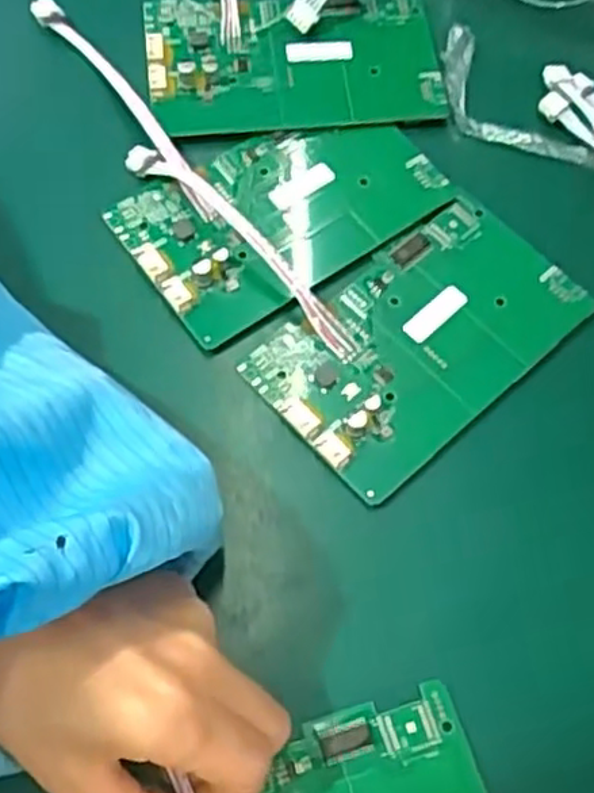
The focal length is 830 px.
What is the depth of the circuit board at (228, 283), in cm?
35.4
